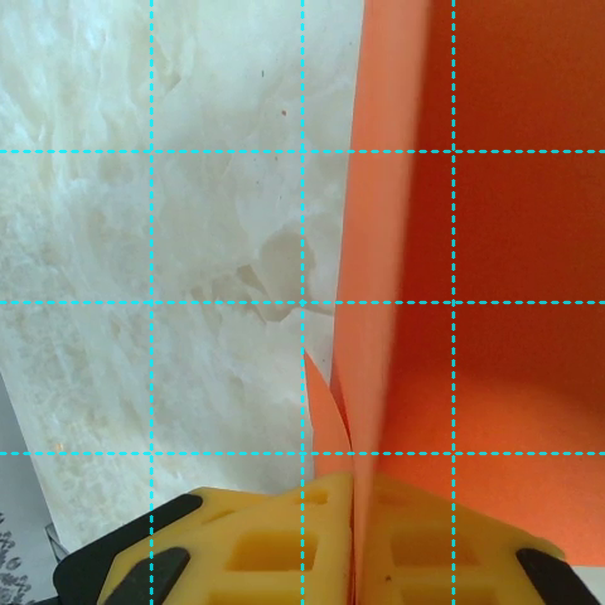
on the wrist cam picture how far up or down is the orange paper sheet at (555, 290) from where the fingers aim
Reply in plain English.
Moving 3.6 cm up aligns it.
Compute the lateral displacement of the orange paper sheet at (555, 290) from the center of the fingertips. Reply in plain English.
Estimate: 3.6 cm to the right.
